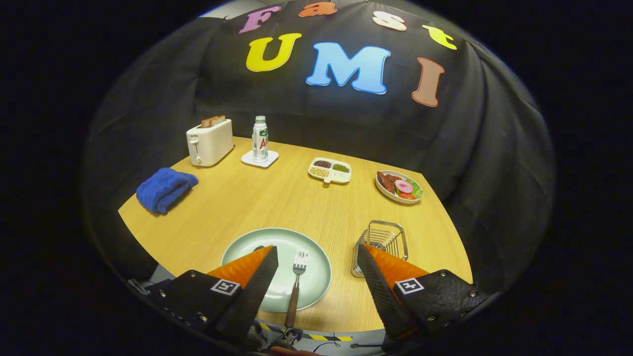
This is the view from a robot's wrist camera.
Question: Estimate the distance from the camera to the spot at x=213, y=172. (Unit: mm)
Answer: 494

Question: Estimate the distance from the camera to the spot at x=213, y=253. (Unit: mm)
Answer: 253

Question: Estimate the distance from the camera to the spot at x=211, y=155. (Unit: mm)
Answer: 494

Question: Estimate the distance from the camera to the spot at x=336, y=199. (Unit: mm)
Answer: 472

